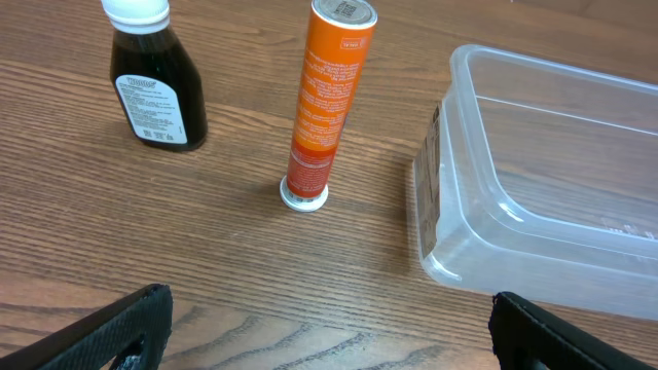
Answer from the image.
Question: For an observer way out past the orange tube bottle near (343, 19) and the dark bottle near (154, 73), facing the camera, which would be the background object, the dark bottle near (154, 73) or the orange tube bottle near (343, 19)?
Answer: the orange tube bottle

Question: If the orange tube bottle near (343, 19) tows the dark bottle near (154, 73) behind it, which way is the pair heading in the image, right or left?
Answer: right

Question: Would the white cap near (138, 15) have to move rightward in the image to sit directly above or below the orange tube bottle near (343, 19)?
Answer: yes

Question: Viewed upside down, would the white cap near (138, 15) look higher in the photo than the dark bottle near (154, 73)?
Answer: no

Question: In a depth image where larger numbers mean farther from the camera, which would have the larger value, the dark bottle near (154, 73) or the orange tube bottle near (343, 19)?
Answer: the dark bottle

